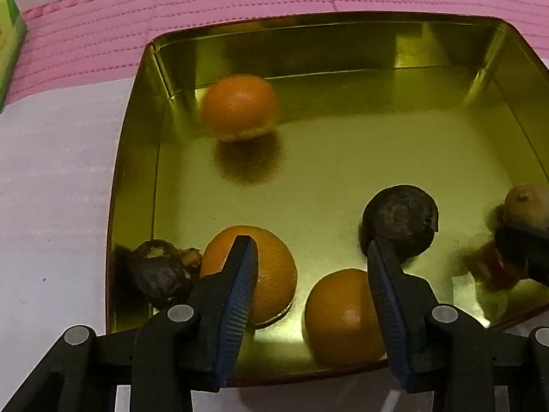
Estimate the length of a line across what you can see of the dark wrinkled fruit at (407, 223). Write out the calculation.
Real size ~ 3.5 cm
Edge pixels: (363, 214), (437, 230)
Apparent size = sqrt((437 - 363)**2 + (230 - 214)**2) = 76 px
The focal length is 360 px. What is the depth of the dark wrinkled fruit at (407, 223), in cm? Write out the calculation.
Distance = focal length * real size / apparent size = 360 * 3.5 / 76 = 16.6 cm
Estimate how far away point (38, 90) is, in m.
0.229
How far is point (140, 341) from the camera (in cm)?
6.5
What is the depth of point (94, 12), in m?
0.286
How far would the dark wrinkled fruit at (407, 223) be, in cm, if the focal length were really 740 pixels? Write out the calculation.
Distance = focal length * real size / apparent size = 740 * 3.5 / 76 = 34.1 cm
